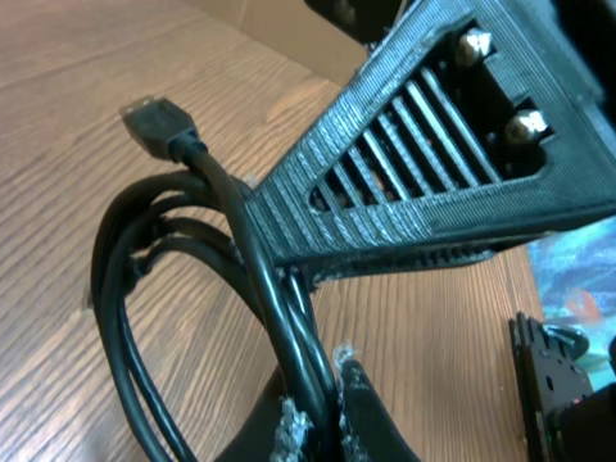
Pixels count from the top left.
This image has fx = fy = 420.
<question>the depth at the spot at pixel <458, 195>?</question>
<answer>0.087m</answer>
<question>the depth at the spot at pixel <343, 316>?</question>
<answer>0.372m</answer>
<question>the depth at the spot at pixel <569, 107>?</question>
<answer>0.082m</answer>
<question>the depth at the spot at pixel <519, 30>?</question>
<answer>0.085m</answer>
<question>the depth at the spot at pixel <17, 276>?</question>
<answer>0.286m</answer>
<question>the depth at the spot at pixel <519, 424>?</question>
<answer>0.360m</answer>
